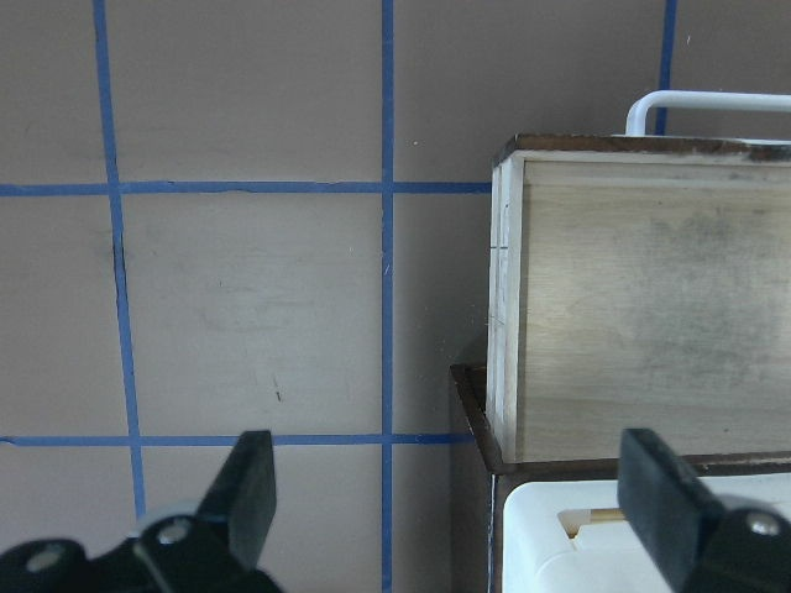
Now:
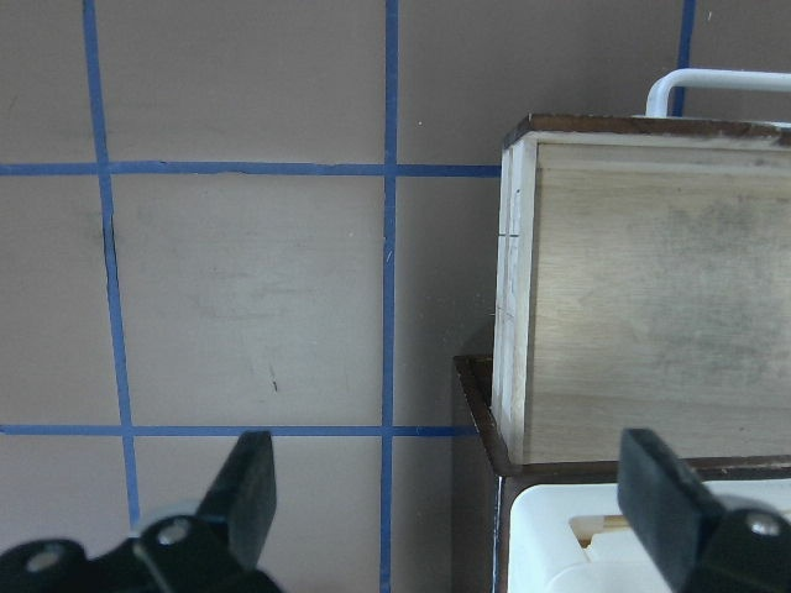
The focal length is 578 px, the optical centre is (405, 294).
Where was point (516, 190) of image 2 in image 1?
[505, 205]
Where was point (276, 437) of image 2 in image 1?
[278, 446]
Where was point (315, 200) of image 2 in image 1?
[316, 217]
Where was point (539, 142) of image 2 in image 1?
[526, 160]
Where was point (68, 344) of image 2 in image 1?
[79, 357]
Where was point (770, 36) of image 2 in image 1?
[746, 57]
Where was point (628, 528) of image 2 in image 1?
[619, 522]
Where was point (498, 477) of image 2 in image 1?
[491, 475]
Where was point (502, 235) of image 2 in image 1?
[493, 247]
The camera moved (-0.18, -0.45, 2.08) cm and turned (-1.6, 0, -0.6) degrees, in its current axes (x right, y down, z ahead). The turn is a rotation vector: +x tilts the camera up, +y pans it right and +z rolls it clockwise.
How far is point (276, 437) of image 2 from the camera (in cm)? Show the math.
In image 1: (278, 446)
Lens distortion: small
Corrected for the turn = (278, 446) rotated by (1.6, 0, 0.6) degrees = (277, 428)
Disparity in y = 428 - 437 = -9 px, too small to triangulate
Depth by eye ≈ 53.2 cm
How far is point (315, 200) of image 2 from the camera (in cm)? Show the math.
In image 1: (316, 217)
Lens distortion: small
Corrected for the turn = (316, 217) rotated by (1.6, 0, 0.6) degrees = (317, 200)
Disparity in x = 317 - 315 = 2 px, too small to triangulate
Depth by eye ≈ 48.9 cm
